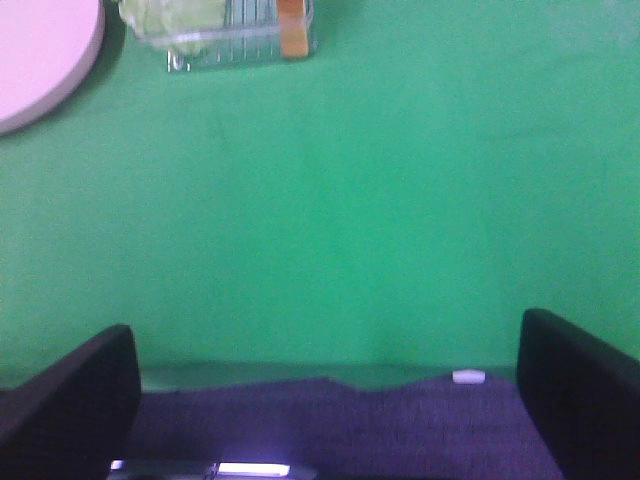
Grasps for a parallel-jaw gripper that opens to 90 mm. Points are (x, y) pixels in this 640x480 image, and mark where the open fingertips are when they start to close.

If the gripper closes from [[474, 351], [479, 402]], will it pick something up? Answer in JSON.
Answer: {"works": true}

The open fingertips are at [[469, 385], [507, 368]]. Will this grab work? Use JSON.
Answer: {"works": false, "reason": "finger_hits_object"}

